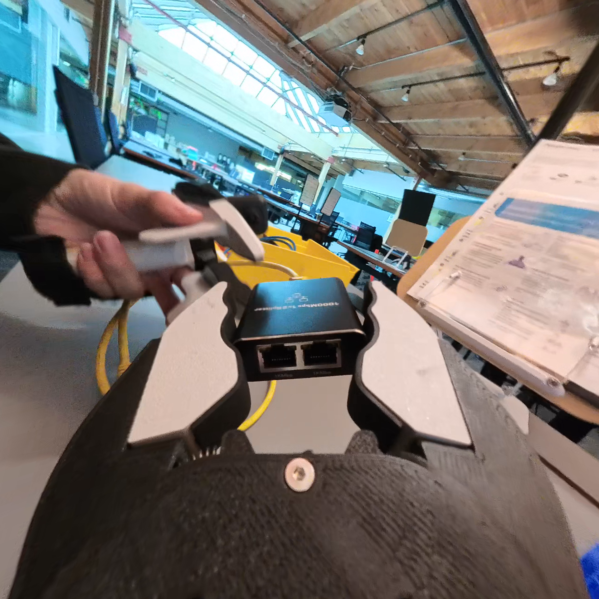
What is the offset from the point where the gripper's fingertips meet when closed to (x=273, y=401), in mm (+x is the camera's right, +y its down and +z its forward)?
(-26, 109, 105)

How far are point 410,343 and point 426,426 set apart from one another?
0.099 feet

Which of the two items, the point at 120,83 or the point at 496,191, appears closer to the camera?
the point at 496,191

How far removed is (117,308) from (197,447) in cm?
28.3

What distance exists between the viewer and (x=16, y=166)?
0.560 feet

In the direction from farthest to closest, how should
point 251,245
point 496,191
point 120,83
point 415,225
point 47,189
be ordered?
point 120,83 > point 415,225 > point 496,191 > point 47,189 > point 251,245

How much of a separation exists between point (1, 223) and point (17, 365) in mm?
100

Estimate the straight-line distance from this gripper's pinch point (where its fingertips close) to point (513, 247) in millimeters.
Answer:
474

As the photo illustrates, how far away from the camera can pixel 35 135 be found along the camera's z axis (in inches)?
164.62

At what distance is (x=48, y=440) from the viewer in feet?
0.49

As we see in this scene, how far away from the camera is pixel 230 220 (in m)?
0.15

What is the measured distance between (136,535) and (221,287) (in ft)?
0.29

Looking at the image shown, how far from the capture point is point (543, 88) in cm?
335.5

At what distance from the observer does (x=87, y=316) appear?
10.02 inches

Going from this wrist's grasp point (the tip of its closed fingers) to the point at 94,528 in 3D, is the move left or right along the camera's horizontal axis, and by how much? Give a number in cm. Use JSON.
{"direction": "left", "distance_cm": 3.8}

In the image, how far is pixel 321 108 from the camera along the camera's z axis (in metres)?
4.93

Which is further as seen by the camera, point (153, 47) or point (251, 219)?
point (153, 47)

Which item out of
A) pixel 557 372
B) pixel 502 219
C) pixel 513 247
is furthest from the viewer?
pixel 502 219

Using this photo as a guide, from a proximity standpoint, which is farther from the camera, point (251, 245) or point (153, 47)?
point (153, 47)

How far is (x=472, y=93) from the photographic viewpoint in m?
4.02

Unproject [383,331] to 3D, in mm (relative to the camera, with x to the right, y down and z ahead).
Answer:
(31, 12, 93)

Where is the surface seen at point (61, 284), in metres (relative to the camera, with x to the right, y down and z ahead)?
(-0.162, -0.011, 0.172)

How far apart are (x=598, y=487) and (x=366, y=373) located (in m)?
0.52

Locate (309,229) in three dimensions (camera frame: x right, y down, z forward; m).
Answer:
(0.151, -1.079, 3.873)

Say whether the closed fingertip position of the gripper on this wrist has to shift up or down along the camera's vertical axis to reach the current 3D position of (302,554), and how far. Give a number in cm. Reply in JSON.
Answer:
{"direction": "down", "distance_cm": 4.9}

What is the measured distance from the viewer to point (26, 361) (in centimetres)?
18.9

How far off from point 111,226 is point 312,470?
21.5cm
